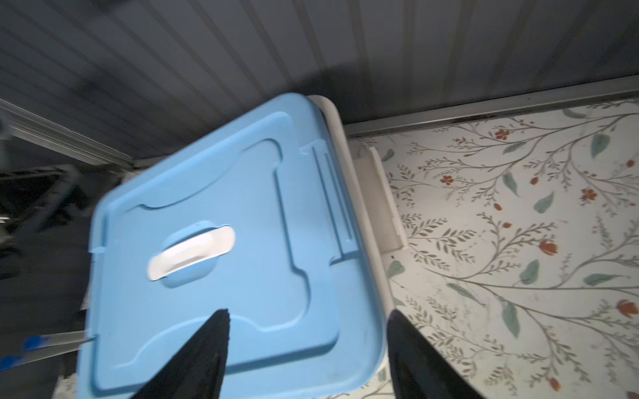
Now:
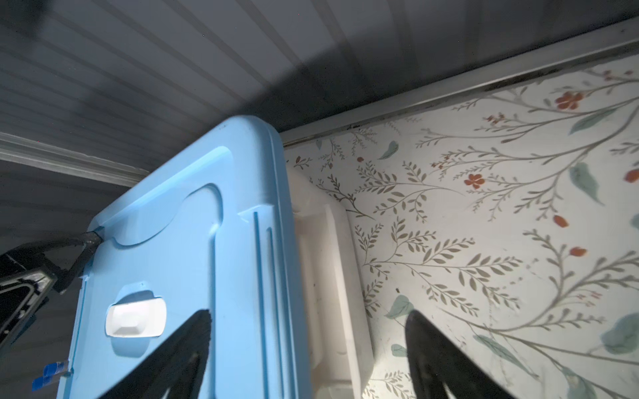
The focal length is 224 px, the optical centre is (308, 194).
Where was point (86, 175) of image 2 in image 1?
[62, 150]
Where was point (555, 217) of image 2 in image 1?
[495, 204]
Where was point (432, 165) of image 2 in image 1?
[419, 167]
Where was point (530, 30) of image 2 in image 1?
[481, 88]
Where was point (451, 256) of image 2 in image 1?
[431, 231]
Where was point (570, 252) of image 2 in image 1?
[503, 226]
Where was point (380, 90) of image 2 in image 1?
[380, 111]
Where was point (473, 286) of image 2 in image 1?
[446, 250]
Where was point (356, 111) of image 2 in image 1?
[359, 124]
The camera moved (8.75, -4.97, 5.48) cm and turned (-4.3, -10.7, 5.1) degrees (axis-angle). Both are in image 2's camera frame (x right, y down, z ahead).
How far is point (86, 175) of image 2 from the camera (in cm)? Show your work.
Match in image 1: (62, 150)
Lens distortion: small
Corrected for the turn = (62, 150) rotated by (4.3, 10.7, -5.1) degrees = (134, 158)
Shift in x = 134 - 86 = 48 px
Pixels from centre = 134 - 308 = -174 px
Depth = (focal length · move right - pixels from centre · move ahead) / shift = (224 · 8.75 - (-174) · 5.48) / 48 = (1960 - (-953.52)) / 48 = 2913.52 / 48 = 60.7 cm
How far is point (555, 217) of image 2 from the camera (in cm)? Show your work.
Match in image 1: (495, 204)
Lens distortion: small
Corrected for the turn = (495, 204) rotated by (4.3, 10.7, -5.1) degrees = (580, 165)
Shift in y = 165 - 217 = -52 px
Pixels from centre = 165 - 194 = -29 px
Depth = (focal length · move down - pixels from centre · move ahead) / shift = (224 · (-4.97) - (-29) · 5.48) / (-52) = (-1113.28 - (-158.92)) / (-52) = -954.36 / (-52) = 18.4 cm
